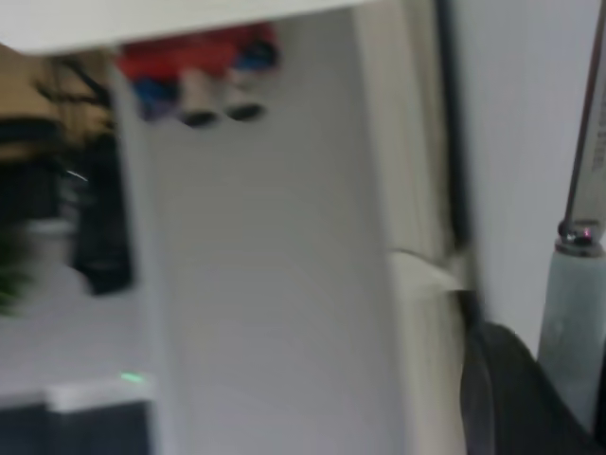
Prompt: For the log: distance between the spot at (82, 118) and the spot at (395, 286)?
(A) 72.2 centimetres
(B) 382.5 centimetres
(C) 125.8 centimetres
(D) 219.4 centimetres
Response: (D) 219.4 centimetres

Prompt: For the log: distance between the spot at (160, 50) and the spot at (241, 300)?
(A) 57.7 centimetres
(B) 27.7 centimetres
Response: (A) 57.7 centimetres

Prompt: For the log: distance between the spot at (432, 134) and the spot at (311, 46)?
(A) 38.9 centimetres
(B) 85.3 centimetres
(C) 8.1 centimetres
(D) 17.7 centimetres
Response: (A) 38.9 centimetres

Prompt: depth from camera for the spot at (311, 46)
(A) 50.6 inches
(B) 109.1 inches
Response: (A) 50.6 inches

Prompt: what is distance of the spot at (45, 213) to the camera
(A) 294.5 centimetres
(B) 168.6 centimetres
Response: (A) 294.5 centimetres

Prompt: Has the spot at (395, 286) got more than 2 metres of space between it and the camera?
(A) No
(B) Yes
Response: (A) No

